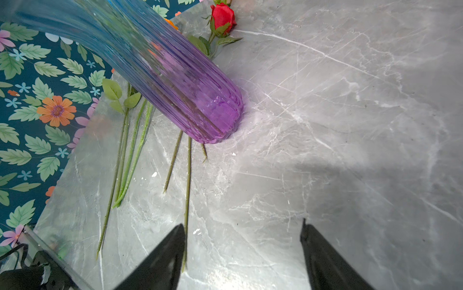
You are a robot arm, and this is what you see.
Query: How far do I shift left or right to line up with the vase? Roughly is fine.
Result: left: 0.13 m
Query: How far do I shift left or right to line up with the small red rose? Roughly is fine.
Result: left: 0.04 m
Query: Does pointing the jaws straight at the small red rose require an upward or a downward shift in the gripper camera image?
Result: up
Query: Compute the distance along the gripper's forward axis from the finger tips to the vase. Roughly is fine.
Result: approx. 0.12 m
Query: what is distance of the small red rose to the camera
Roughly is fine.
Result: approx. 0.34 m
